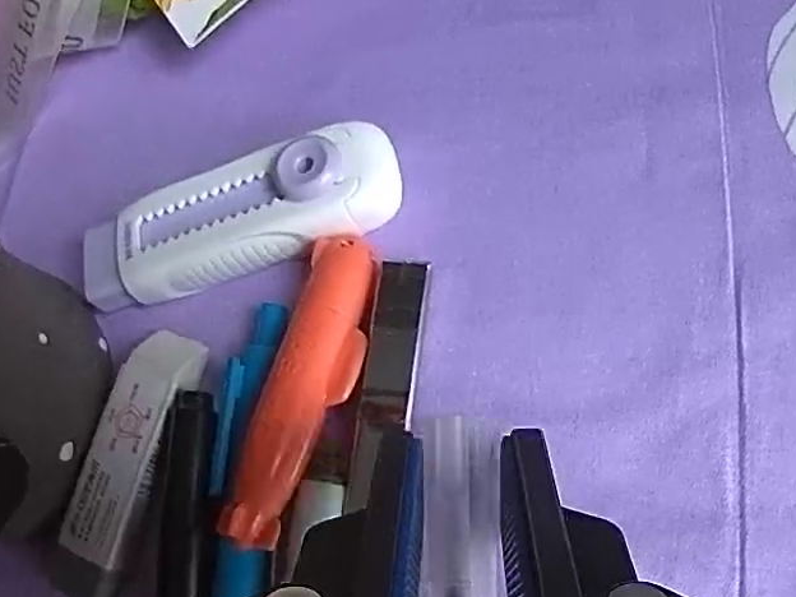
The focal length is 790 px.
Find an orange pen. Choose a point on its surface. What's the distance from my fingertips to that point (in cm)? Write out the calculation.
Where the fingertips would meet: at (464, 466), depth ~ 12.9 cm
Orange pen: at (319, 365), depth ~ 15.0 cm
Forward = object depth - fingertip depth = 15.0 - 12.9 = 2.1 cm
Right of the fingertips ~ -2.8 cm
Down from the fingertips ~ -1.4 cm
Total distance = sqrt(forward**2 + right**2 + down**2) = sqrt(2.1**2 + (-2.8)**2 + (-1.4)**2) = 3.8 cm
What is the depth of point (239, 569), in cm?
14.1
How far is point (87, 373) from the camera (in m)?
0.160
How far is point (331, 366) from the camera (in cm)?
15.1
